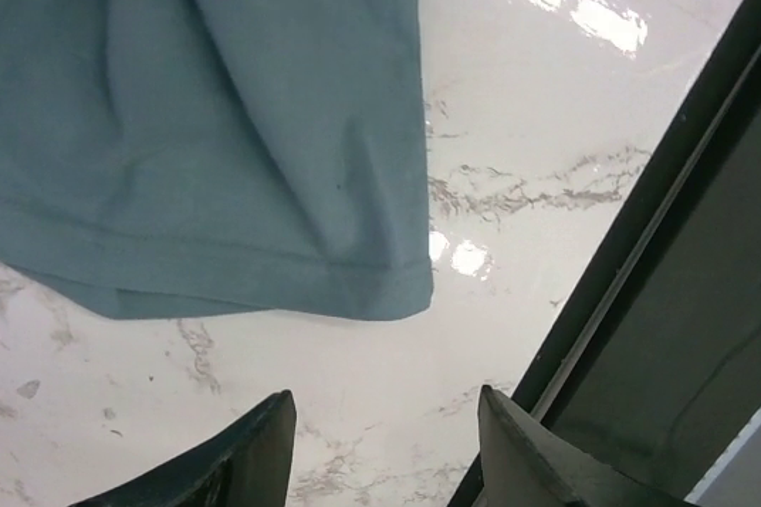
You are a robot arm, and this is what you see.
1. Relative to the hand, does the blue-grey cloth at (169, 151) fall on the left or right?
Left.
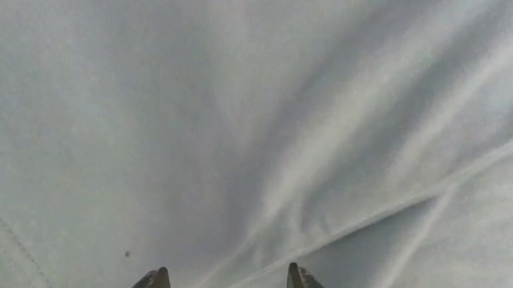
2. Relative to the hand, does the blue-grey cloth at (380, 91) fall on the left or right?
Right.
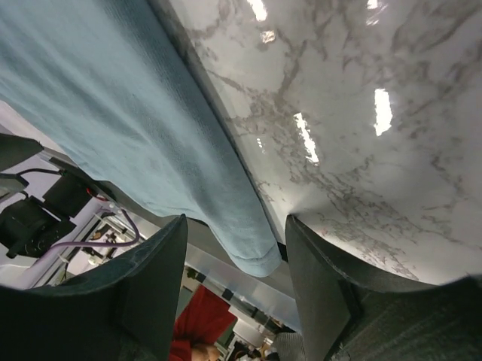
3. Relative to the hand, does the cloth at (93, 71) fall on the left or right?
Left.
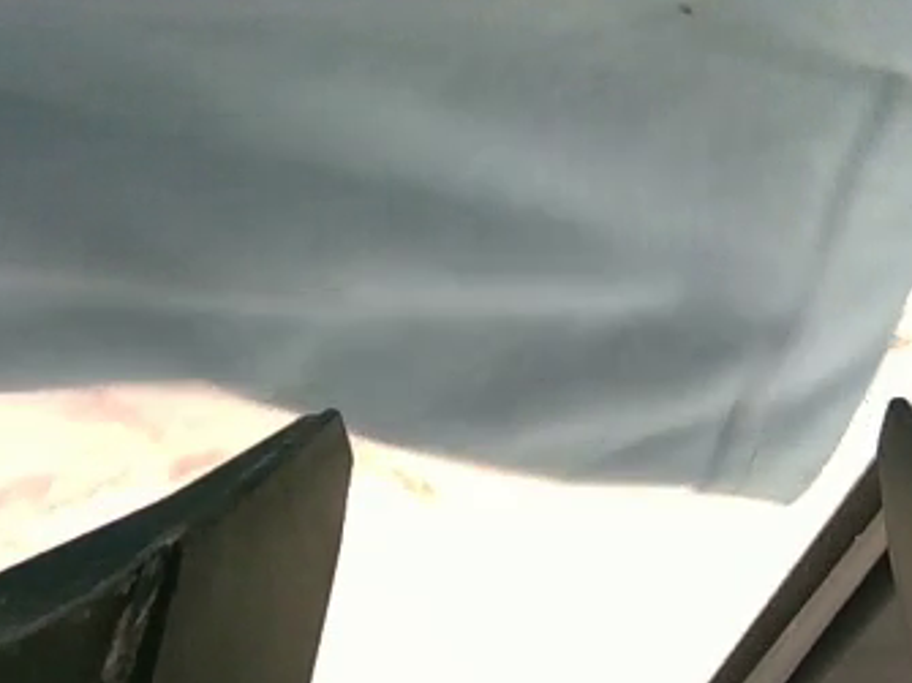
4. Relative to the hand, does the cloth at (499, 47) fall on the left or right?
Left.
